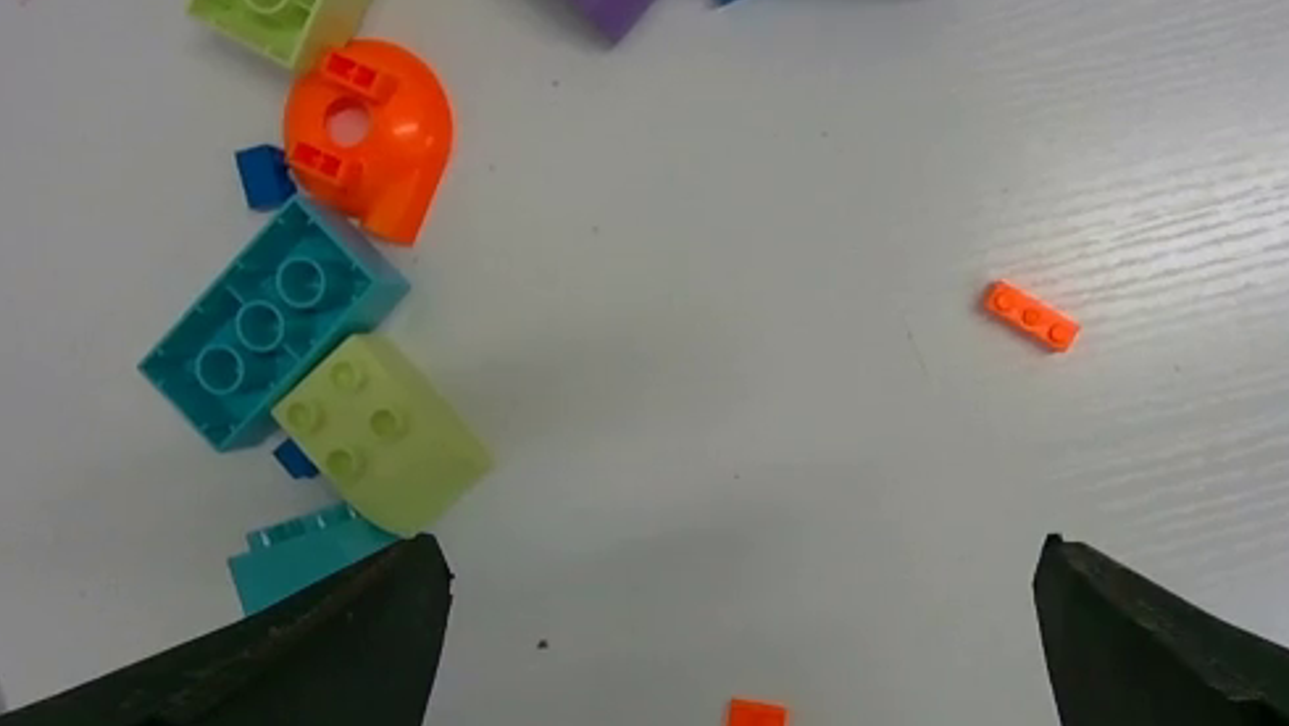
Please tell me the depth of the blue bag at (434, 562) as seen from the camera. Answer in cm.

I'd need a view that shows the blue bag, and this one doesn't.

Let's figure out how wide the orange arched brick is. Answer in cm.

Best guess: 4.4 cm.

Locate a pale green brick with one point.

(382, 432)

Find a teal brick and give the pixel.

(269, 319)

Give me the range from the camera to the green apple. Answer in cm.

No green apple in view, so I can't say.

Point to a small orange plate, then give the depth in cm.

(1032, 316), 26.2 cm

